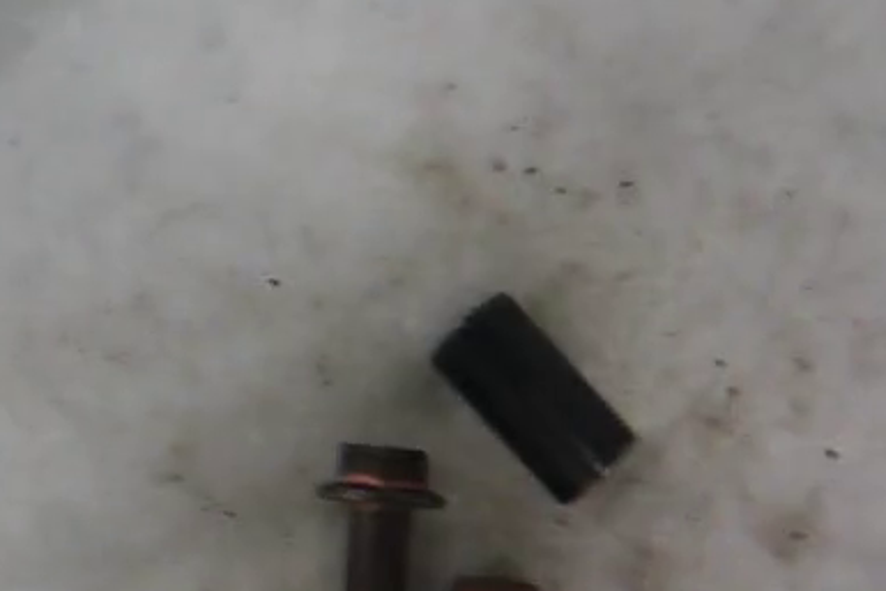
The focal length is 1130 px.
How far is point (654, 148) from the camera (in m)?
0.212
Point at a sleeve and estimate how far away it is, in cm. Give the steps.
Position in the image: (535, 398)
Opposite edges: (461, 318), (603, 475)
Apparent span = sqrt((603 - 461)^2 + (475 - 318)^2) = 212 px
True span ≈ 3.5 cm
Depth = focal length * true span / apparent span = 1130 * 3.5 / 212 = 18.7 cm
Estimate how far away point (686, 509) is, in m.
0.204
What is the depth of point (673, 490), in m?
0.204
